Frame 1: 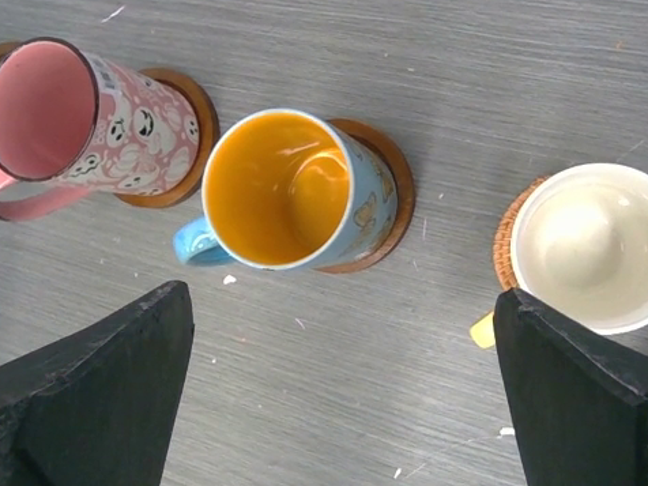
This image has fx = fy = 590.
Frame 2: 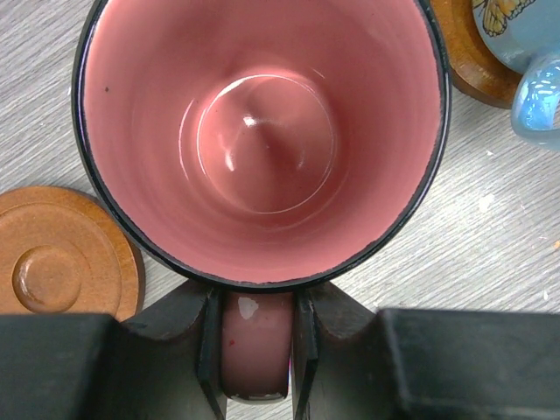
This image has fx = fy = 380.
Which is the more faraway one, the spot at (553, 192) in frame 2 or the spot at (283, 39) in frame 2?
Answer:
The spot at (553, 192) in frame 2.
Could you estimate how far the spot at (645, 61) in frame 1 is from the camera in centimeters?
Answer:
~35.7 cm.
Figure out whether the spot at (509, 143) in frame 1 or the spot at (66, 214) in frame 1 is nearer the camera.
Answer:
The spot at (509, 143) in frame 1.
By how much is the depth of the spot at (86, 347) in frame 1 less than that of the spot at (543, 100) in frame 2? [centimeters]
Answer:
7.0 cm.
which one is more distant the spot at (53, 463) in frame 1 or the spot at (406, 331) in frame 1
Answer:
The spot at (406, 331) in frame 1.
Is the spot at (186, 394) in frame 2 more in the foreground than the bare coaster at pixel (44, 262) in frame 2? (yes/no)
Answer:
Yes.
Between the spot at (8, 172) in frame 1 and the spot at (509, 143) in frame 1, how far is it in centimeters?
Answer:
~31.4 cm.
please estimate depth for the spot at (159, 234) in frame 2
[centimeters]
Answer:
~9.3 cm.
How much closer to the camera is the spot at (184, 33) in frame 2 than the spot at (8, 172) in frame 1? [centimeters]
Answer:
25.6 cm.
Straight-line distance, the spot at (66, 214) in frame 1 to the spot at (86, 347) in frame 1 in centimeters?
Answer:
~43.8 cm.
